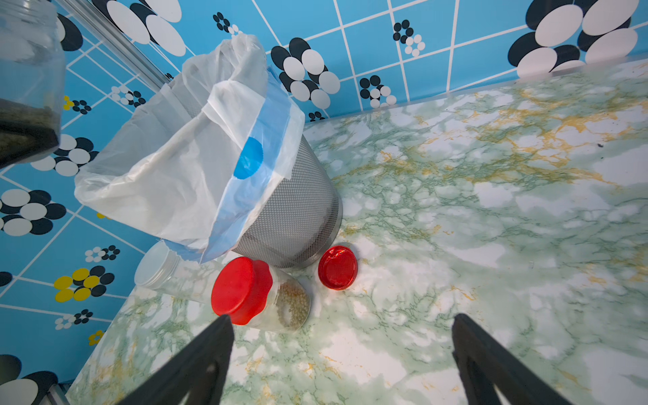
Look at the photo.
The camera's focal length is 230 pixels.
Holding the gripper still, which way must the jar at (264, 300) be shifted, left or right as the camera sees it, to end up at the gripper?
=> right
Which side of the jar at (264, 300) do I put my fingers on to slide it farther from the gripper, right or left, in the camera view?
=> right
